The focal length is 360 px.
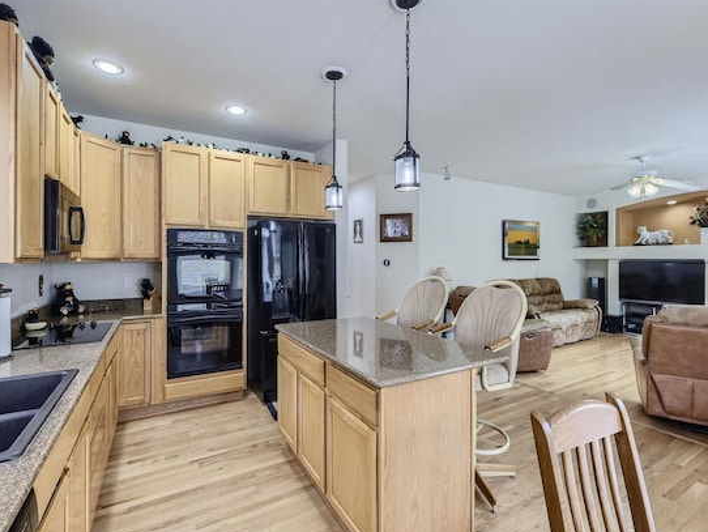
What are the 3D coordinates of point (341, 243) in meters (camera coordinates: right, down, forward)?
(-0.15, -0.25, 3.94)

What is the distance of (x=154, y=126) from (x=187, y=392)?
260 centimetres

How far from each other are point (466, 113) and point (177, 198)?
2.79 metres

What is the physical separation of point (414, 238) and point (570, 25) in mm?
3740

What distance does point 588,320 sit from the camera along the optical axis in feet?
20.4

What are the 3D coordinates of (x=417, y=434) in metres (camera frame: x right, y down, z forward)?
(0.26, 0.70, 1.53)

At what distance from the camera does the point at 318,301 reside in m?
3.65

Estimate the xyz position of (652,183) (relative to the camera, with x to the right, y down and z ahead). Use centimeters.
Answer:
(395, -110, 500)

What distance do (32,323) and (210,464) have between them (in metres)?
1.49

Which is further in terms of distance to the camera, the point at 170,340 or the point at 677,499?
the point at 170,340

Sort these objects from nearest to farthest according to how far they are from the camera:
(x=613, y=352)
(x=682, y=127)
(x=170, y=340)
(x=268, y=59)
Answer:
1. (x=268, y=59)
2. (x=170, y=340)
3. (x=682, y=127)
4. (x=613, y=352)

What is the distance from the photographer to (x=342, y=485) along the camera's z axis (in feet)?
5.71

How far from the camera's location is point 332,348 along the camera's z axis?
1.89 metres

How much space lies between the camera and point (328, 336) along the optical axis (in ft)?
7.12

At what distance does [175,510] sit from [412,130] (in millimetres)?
3708

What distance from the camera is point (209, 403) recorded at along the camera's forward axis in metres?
3.31

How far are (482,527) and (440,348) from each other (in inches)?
36.9

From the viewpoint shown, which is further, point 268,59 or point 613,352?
point 613,352

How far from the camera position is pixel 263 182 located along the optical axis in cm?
350

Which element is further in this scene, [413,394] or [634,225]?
[634,225]

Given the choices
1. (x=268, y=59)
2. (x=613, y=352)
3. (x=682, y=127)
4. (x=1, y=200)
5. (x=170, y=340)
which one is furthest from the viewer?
(x=613, y=352)

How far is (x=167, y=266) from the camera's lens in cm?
303

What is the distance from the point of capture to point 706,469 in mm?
2519
